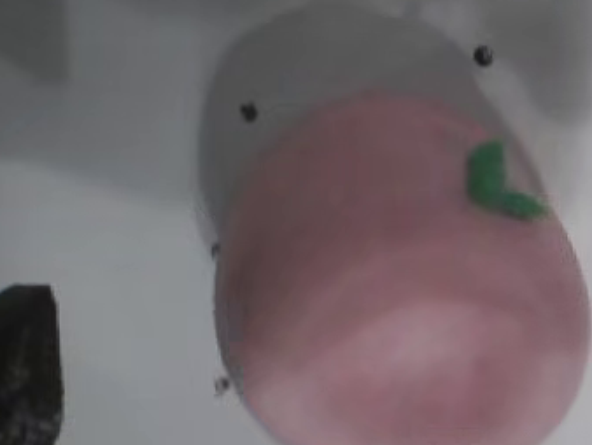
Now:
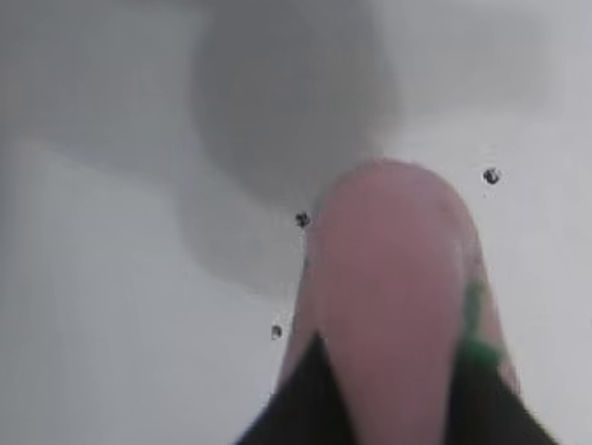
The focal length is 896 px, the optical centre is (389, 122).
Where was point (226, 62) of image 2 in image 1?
out of view
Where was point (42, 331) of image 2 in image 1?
out of view
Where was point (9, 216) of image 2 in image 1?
out of view
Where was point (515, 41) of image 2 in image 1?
out of view
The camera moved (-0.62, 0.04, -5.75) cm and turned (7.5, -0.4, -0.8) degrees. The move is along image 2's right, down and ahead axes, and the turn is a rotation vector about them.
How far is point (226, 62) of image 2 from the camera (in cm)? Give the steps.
Match in image 1: out of view, so can't triangulate
Estimated depth: about 23.8 cm
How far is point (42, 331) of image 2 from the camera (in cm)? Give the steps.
Match in image 1: out of view, so can't triangulate
Estimated depth: about 24.9 cm
